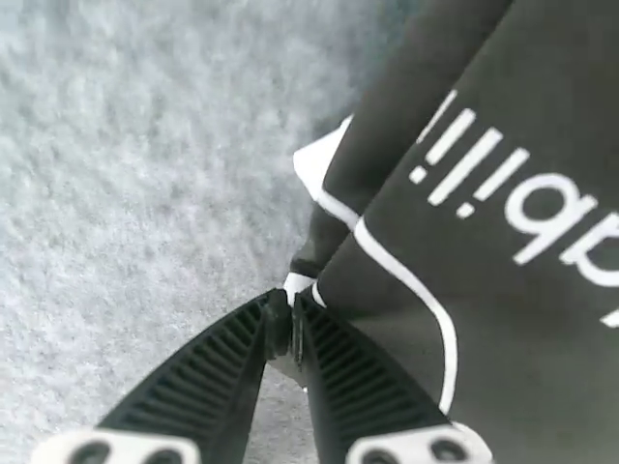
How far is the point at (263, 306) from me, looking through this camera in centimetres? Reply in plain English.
About 12.3 centimeters from the camera.

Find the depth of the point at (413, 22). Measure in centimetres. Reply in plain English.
Around 12.7 centimeters.

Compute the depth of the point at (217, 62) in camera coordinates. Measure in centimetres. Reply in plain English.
That's 13.8 centimeters.

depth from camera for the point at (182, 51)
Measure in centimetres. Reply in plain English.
The point at (182, 51) sits about 13.7 centimeters away.

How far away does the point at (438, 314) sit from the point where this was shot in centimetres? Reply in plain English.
It's roughly 11.9 centimeters from the lens.

